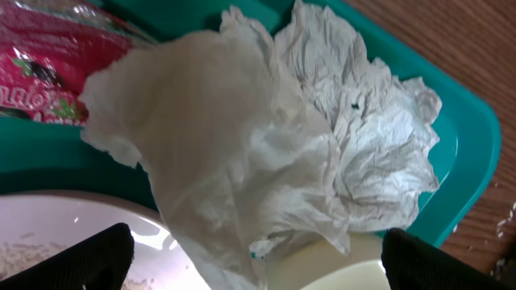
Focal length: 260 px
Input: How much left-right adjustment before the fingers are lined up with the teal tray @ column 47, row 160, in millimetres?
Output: 101 millimetres to the left
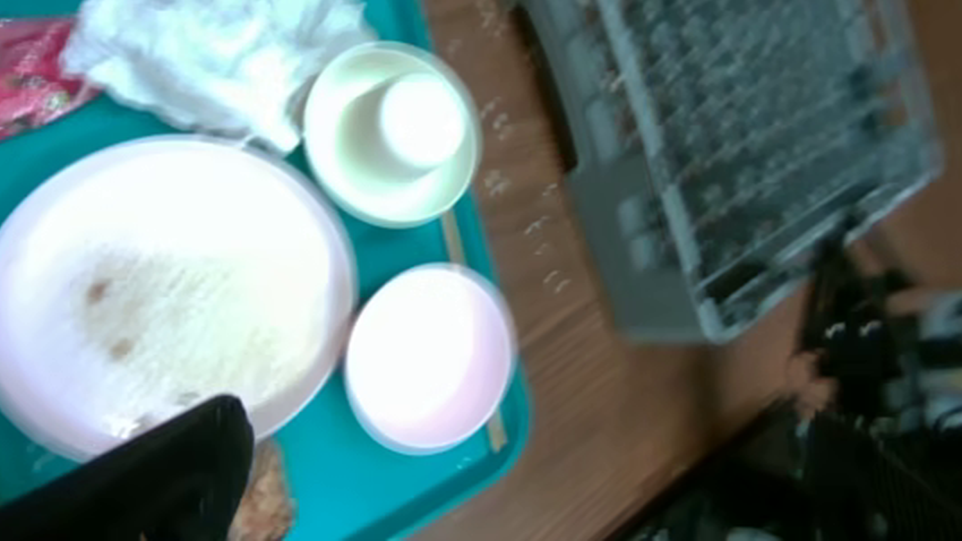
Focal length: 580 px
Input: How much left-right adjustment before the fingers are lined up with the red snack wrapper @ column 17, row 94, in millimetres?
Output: 265 millimetres to the left
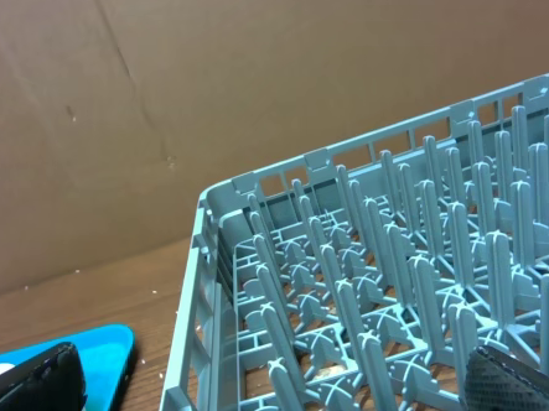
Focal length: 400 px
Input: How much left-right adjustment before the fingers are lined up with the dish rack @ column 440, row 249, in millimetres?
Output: 155 millimetres to the right
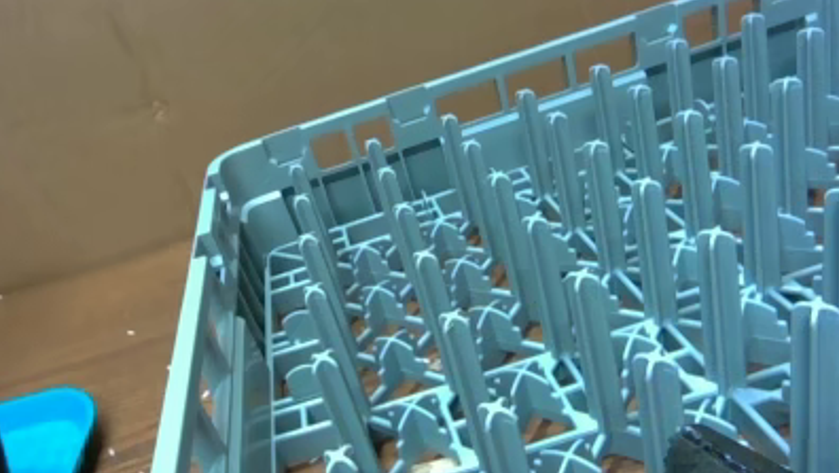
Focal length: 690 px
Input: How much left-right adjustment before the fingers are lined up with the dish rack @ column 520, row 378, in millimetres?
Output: 85 millimetres to the right
